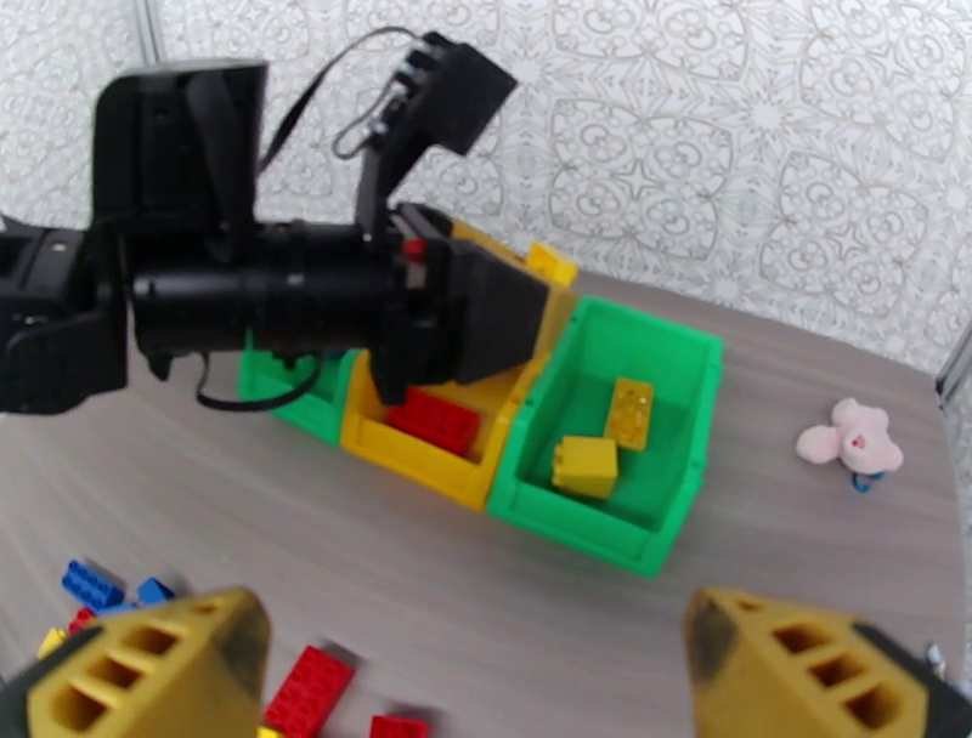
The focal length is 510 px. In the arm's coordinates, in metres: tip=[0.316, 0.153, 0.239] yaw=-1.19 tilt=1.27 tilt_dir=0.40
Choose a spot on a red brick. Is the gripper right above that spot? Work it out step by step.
Red brick: pixel (431, 419)
Spot straight below the gripper: (510, 725)
Offset right in the image: about -0.053 m
Offset up in the image: about 0.224 m
Image right, in the arm's axes = (cos(yaw), sin(yaw)) = (cos(-1.19), sin(-1.19)) = (0.372, -0.928)
Image up, in the arm's axes = (-sin(yaw), cos(yaw)) = (0.928, 0.372)
Move = offset right * image right + offset up * image up = -0.053 * (0.372, -0.928) + 0.224 * (0.928, 0.372) = (0.188, 0.133) m
Goal = tip + move = (0.316, 0.153) + (0.188, 0.133) = (0.504, 0.286) m
Length of the move = sqrt(0.188^2 + 0.133^2) = 0.230 m
Lined up (within 0.02 m)? 0.230 >= 0.02, so no
